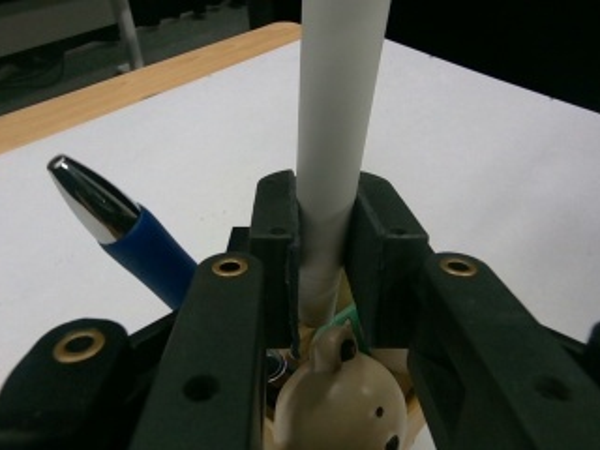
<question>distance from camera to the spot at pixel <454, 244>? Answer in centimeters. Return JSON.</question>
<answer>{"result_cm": 24.7}</answer>
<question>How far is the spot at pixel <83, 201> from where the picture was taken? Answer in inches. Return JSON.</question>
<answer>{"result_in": 2.5}</answer>
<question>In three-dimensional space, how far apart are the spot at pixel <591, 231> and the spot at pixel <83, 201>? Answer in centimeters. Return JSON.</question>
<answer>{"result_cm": 29.0}</answer>
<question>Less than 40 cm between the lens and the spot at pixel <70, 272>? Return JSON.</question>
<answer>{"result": true}</answer>
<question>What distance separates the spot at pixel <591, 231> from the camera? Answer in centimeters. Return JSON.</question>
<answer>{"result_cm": 25.7}</answer>
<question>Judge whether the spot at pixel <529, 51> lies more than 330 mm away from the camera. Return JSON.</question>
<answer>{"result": true}</answer>
